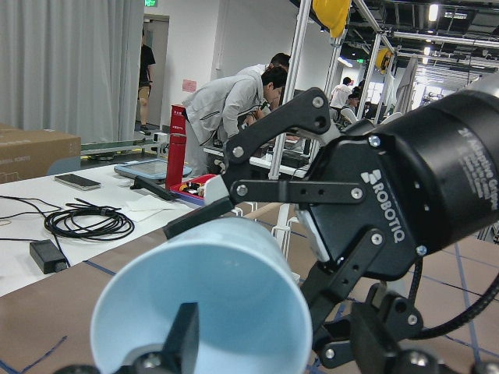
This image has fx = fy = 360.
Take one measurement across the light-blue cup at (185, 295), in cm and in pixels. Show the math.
Actual span ≈ 8.7 cm
Edge pixels: (100, 295), (302, 295)
Apparent span = 302 − 100 = 202 px
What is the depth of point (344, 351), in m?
0.18
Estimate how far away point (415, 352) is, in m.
0.11
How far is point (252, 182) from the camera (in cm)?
17.7
